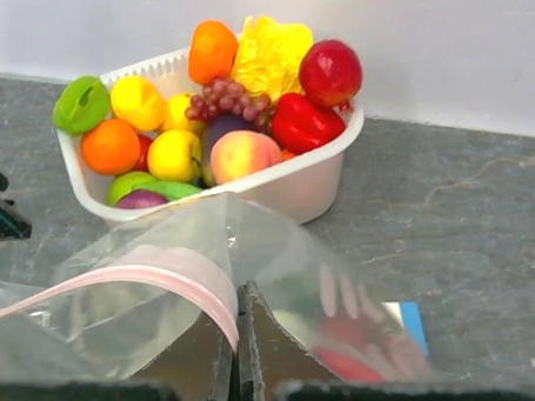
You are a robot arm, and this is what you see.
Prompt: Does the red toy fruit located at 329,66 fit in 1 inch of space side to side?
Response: no

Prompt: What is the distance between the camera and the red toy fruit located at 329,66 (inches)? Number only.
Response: 21.5

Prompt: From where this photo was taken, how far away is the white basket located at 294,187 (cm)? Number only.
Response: 55.1

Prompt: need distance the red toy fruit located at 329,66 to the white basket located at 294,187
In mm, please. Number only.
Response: 135

